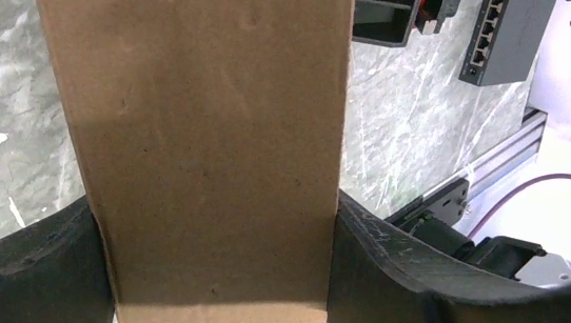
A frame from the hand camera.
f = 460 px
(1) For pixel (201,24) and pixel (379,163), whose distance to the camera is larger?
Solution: That would be pixel (379,163).
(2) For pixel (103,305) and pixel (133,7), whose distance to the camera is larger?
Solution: That would be pixel (103,305).
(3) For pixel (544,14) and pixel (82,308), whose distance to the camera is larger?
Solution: That would be pixel (544,14).
